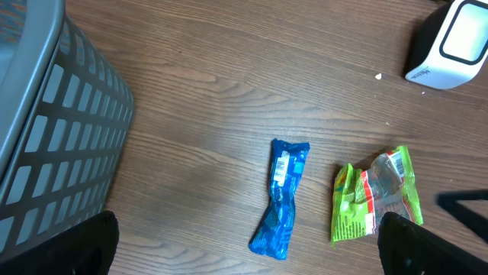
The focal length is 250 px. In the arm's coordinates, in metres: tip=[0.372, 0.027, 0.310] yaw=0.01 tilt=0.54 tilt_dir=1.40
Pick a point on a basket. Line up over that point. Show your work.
Basket: at (66, 99)
Going straight down, the gripper lands at: (224, 172)
Offset right in the picture ≈ -0.134 m
Offset up in the picture ≈ 0.071 m
Picture right, in the arm's axes = (cos(yaw), sin(yaw)) = (cos(0.01), sin(0.01)) = (1.000, 0.010)
Picture up, in the arm's axes = (-sin(yaw), cos(yaw)) = (-0.010, 1.000)
Move = offset right × picture right + offset up × picture up = -0.134 × (1.000, 0.010) + 0.071 × (-0.010, 1.000) = (-0.135, 0.070) m
Goal = tip + move = (0.372, 0.027) + (-0.135, 0.070) = (0.237, 0.097) m
Distance to move = √((-0.135)² + 0.070²) = 0.152 m
Already lined up (within 0.02 m)? 0.152 ≥ 0.02, so no
